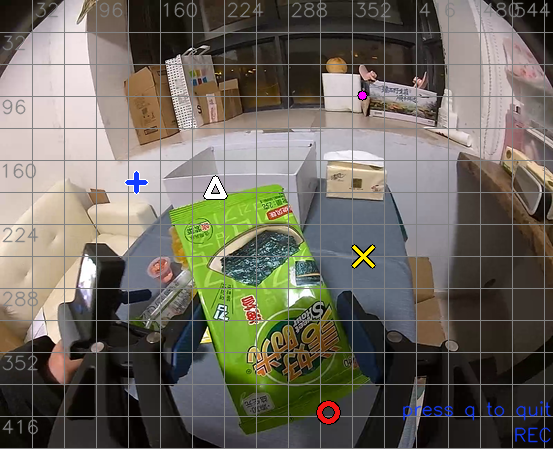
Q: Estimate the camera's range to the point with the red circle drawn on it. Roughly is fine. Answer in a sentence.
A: The camera sees the point with the red circle drawn on it at a depth of 16 cm.
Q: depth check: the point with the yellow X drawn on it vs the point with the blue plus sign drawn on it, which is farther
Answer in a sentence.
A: In this photo, of the point with the yellow X drawn on it and the point with the blue plus sign drawn on it, the more distant one is the point with the blue plus sign drawn on it.
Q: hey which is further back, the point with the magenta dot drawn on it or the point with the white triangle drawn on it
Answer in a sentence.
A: Between the point with the magenta dot drawn on it and the point with the white triangle drawn on it, the more distant from the lens is the point with the magenta dot drawn on it.
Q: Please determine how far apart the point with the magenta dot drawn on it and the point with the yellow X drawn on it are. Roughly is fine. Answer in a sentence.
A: The segment joining the point with the magenta dot drawn on it and the point with the yellow X drawn on it has a length of 73 cm.
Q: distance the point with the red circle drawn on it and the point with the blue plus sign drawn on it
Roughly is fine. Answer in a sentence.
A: The Euclidean distance from the point with the red circle drawn on it to the point with the blue plus sign drawn on it measures 104 cm.
